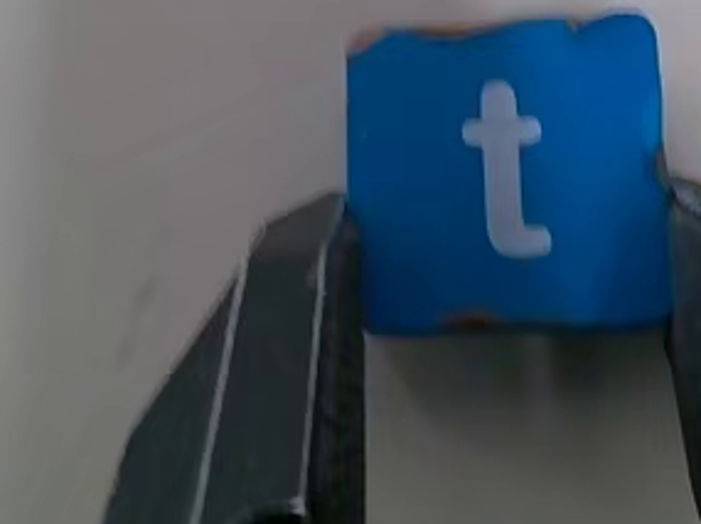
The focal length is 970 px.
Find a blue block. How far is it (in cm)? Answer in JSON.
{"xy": [507, 195], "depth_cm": 9.8}
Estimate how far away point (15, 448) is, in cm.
10.6
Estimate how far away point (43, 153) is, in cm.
11.5
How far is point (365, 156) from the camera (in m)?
0.102
